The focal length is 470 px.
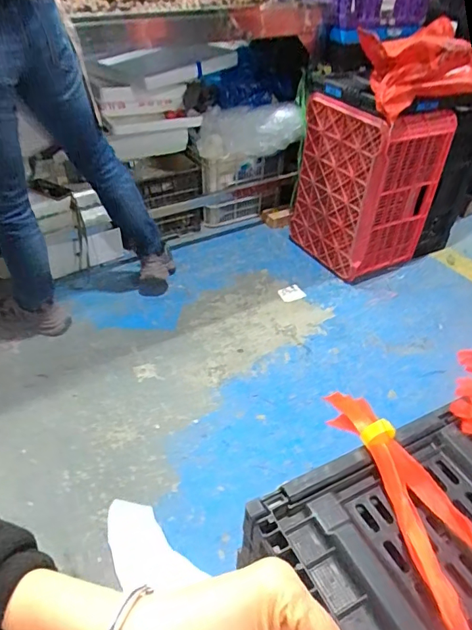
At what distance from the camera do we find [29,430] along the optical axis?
1270 millimetres

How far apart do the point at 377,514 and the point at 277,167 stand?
1876mm

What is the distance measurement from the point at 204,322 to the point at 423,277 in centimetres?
90.0

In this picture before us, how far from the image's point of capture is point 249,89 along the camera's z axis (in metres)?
1.905

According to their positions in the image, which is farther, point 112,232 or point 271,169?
point 271,169

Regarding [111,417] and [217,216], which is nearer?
[111,417]

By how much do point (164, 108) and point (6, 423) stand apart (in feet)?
4.451

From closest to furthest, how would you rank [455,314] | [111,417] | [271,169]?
[111,417] < [455,314] < [271,169]

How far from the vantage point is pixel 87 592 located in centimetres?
26.1

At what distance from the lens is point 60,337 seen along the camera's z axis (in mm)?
1517

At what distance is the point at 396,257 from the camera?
1.841 m

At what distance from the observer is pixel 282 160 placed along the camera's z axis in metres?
2.053

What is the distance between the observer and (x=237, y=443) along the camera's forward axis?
48.60 inches

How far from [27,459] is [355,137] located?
4.586 feet

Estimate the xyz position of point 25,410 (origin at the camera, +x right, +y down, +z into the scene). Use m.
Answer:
(-0.598, 0.269, 1.323)

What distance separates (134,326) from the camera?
1.613 metres

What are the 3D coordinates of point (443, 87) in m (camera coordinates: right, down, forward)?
(0.661, -0.724, 1.487)

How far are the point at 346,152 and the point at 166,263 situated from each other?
0.752 meters

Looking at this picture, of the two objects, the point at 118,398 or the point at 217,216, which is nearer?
the point at 118,398

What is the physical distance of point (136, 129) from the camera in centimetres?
184.2

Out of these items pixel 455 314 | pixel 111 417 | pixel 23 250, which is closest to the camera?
pixel 111 417

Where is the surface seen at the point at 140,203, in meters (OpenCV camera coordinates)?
(-0.324, -0.378, 1.582)

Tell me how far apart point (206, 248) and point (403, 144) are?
2.867 feet
